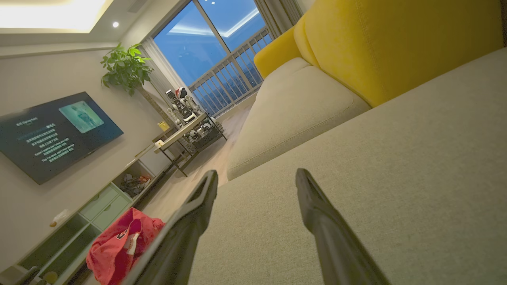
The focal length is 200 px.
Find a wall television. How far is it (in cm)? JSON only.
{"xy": [56, 134], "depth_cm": 197.2}
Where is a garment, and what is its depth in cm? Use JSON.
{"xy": [118, 245], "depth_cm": 39.7}
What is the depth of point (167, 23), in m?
3.396
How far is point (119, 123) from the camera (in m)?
2.734
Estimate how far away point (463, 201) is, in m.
0.176
